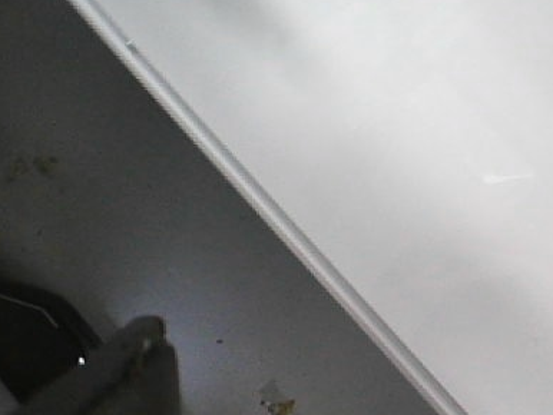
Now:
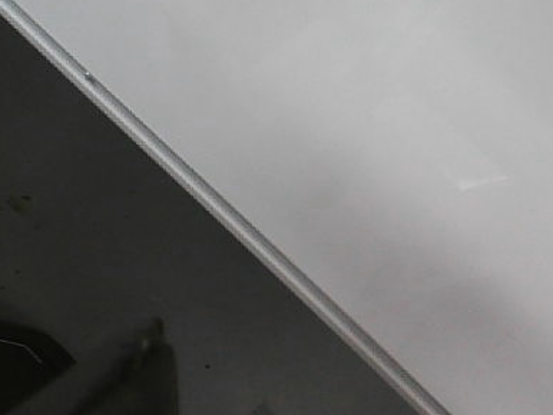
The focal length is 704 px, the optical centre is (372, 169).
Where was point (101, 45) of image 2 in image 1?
[144, 15]
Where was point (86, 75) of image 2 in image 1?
[127, 44]
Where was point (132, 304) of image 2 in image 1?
[150, 273]
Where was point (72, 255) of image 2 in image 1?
[94, 220]
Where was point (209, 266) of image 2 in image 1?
[228, 243]
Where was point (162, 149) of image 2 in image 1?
[198, 125]
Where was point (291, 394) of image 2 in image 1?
[301, 376]
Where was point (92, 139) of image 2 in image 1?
[121, 107]
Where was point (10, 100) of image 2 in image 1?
[43, 62]
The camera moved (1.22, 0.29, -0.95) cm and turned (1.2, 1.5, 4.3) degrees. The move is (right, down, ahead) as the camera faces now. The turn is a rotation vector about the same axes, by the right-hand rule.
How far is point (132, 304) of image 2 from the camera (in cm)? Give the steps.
Match in image 1: (150, 273)
Lens distortion: small
Without the rotation = (150, 273) rotated by (-1.2, -1.5, -4.3) degrees = (138, 306)
Disparity in x = 138 − 132 = 6 px, too small to triangulate
Depth by eye ≈ 111.3 cm
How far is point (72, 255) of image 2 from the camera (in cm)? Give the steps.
Match in image 1: (94, 220)
Lens distortion: small
Without the rotation = (94, 220) rotated by (-1.2, -1.5, -4.3) degrees = (77, 257)
Disparity in x = 77 − 72 = 5 px, too small to triangulate
Depth by eye ≈ 112.6 cm
